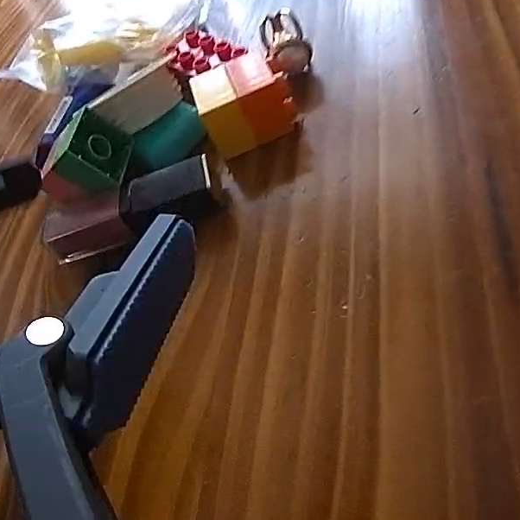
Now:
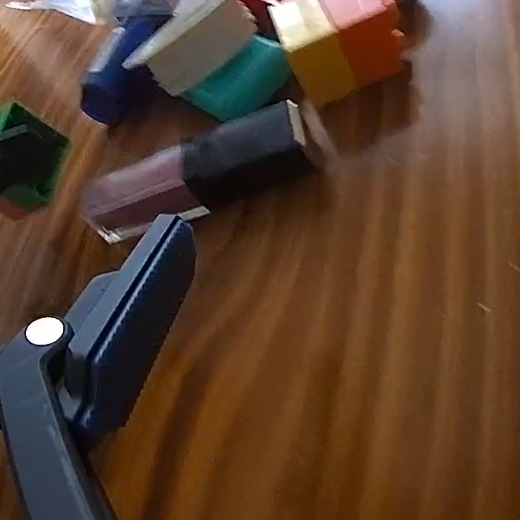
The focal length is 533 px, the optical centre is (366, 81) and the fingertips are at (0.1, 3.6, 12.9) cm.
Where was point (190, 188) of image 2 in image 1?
[124, 220]
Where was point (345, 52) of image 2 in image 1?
[246, 116]
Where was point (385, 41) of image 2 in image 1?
[279, 107]
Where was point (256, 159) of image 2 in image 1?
[177, 198]
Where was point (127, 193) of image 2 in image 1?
[77, 225]
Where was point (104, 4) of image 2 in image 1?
[56, 76]
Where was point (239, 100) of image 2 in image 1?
[163, 154]
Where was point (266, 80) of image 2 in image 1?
[185, 138]
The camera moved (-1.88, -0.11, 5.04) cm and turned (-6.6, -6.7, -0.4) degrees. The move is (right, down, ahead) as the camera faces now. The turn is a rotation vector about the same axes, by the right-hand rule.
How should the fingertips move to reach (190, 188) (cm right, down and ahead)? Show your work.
Same point in image 1: (124, 220)
Lens distortion: too large to triangulate
Depth by eye ~ 17.0 cm
Right of the camera ~ -5.9 cm
Down from the camera ~ 3.6 cm
From the fingertips = (right, down, depth) - fingertips = (-5.9, 3.6, 17.0) - (0.1, 3.6, 12.9) = (-6.0, 0.0, 4.1) cm
Between the fingers? no
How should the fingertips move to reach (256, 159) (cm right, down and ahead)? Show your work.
Same point in image 1: (177, 198)
Lens distortion: too large to triangulate
Depth by eye ~ 16.7 cm
Right of the camera = (x - centre x) * depth / focal length = (256 - 366) * 16.7 / 533 = -3.4 cm
Down from the camera = (y - centre y) * depth / focal length = (159 - 81) * 16.7 / 533 = 2.4 cm
From the fingertips = (right, down, depth) - fingertips = (-3.4, 2.4, 16.7) - (0.1, 3.6, 12.9) = (-3.5, -1.2, 3.8) cm
Between the fingers? no
